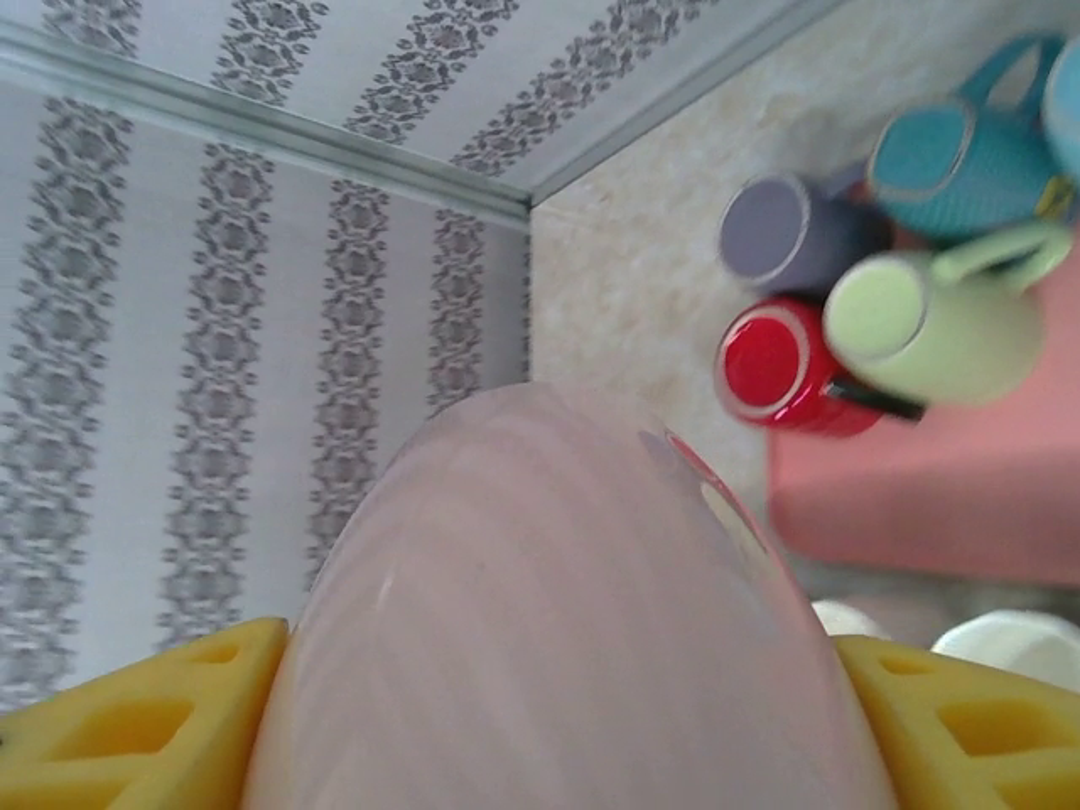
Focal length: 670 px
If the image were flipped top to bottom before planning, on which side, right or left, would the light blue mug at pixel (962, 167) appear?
Right

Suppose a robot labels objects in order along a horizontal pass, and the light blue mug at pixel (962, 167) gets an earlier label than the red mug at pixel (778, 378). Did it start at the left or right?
Right

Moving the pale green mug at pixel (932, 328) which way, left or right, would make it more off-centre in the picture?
Right

